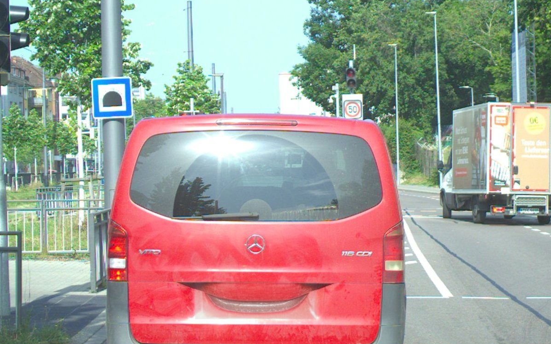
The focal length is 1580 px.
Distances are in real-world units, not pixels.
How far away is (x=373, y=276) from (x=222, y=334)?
3.04 ft

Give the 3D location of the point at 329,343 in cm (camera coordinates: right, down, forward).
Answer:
(31, 98, 907)

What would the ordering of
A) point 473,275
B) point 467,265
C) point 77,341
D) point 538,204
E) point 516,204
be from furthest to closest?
point 516,204, point 538,204, point 467,265, point 473,275, point 77,341

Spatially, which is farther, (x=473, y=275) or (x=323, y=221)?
(x=473, y=275)

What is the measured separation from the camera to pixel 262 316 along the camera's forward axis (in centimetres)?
938

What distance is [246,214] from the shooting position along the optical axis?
912 centimetres

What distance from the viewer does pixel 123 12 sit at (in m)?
34.1

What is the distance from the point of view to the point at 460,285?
19.8 meters

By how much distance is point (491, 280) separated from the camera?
20681 millimetres

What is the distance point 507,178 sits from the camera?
38.3 m

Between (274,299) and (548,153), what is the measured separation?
30358 mm

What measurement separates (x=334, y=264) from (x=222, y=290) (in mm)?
662

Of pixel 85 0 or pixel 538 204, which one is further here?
pixel 538 204

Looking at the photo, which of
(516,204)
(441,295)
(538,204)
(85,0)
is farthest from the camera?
(516,204)

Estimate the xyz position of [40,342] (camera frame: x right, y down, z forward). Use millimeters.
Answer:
(-1812, 1309, 12190)

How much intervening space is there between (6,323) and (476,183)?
90.1 ft

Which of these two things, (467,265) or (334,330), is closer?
(334,330)

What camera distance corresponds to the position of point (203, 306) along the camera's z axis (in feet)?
29.9

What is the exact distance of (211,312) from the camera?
9.11 metres

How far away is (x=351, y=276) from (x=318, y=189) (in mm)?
534

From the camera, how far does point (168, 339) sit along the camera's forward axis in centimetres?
912

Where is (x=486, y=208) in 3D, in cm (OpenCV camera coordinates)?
(543, 93, 4057)

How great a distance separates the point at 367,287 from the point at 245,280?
701 millimetres
